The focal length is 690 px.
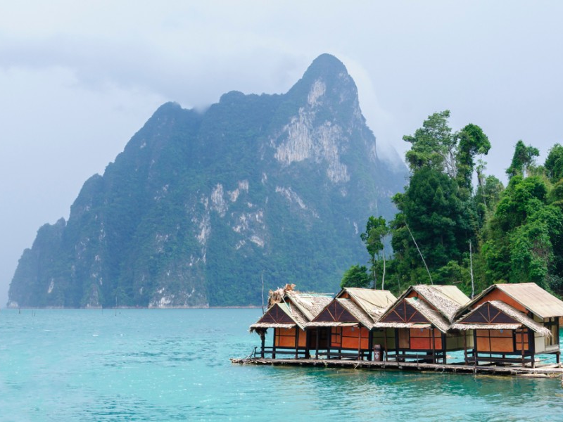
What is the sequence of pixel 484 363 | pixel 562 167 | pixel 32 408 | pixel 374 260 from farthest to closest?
pixel 374 260 → pixel 562 167 → pixel 484 363 → pixel 32 408

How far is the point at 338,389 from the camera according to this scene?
2780cm

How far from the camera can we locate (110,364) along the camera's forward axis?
42.3 m

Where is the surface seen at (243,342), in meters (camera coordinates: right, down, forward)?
(-3.27, 11.19, 59.20)

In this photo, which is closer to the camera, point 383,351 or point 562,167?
point 383,351

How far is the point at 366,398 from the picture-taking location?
83.9 feet

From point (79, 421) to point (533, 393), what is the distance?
16132 millimetres

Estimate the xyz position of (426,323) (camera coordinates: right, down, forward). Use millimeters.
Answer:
(6384, 4962, 30562)

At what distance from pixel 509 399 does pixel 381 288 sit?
4971cm

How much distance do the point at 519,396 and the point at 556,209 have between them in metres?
34.6

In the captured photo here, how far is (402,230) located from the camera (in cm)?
7209

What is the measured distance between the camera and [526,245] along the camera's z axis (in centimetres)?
5451

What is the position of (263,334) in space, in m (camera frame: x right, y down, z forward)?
(-0.92, 6.34, 35.65)

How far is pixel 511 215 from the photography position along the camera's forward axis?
58.8 meters

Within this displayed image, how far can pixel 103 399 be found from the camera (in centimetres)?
2773

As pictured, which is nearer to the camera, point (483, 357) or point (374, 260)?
point (483, 357)

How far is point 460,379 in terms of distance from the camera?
29.0 m

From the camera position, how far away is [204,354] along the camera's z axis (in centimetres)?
4725

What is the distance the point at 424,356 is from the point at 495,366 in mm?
3303

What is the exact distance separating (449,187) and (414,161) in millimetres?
5763

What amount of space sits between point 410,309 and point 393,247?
44.1 meters

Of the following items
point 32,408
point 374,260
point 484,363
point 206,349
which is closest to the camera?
point 32,408
